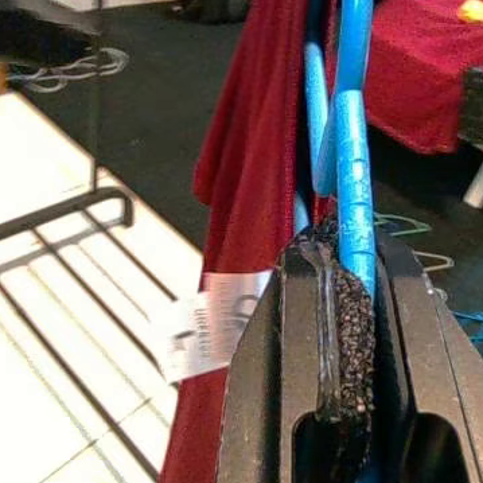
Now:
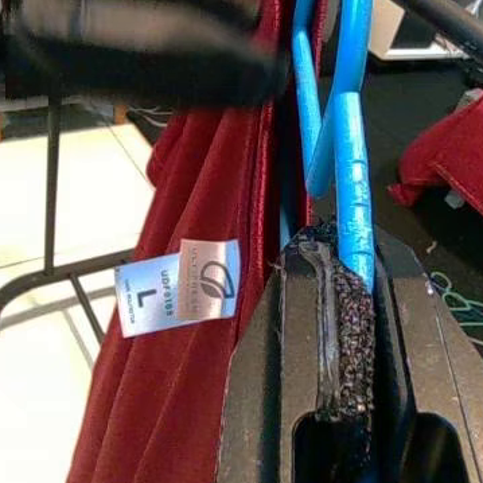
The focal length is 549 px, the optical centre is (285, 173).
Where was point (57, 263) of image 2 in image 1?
out of view
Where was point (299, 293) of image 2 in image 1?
on the gripper
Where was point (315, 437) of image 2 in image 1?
on the gripper
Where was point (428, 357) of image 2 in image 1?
on the gripper
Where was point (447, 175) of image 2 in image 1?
hidden
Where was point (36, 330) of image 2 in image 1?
out of view
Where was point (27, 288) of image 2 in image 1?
out of view
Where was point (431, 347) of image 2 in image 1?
on the gripper
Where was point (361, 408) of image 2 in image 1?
on the gripper
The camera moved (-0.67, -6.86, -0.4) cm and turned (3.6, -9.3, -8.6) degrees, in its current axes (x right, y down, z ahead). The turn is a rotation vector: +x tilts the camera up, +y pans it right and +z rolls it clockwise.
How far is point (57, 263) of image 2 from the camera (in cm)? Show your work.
Same point in image 1: out of view, so can't triangulate
Depth ≈ 116.2 cm
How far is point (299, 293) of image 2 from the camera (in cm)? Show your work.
Same point in image 1: it moves with the camera, so can't triangulate
Depth ≈ 7.7 cm
